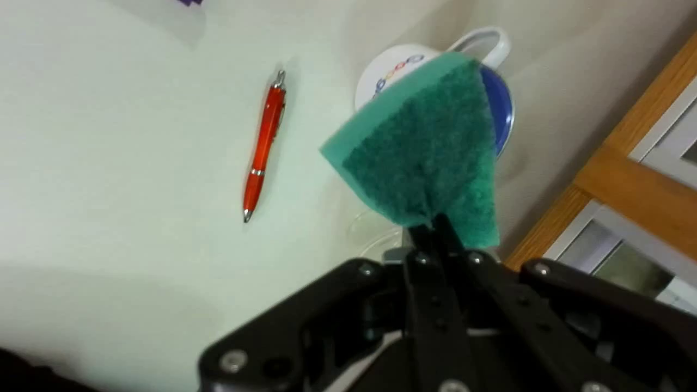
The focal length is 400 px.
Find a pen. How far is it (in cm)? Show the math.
Pixel: (266, 142)
Opposite edges: (246, 222), (283, 69)
Apparent span = sqrt((283 - 246)**2 + (222 - 69)**2) = 157 px
Physical span ~ 13.8 cm
Distance = focal length * physical span / apparent span = 400 * 13.8 / 157 = 35.2 cm
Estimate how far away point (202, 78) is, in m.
0.294
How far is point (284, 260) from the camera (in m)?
0.403
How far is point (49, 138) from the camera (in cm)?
28.6
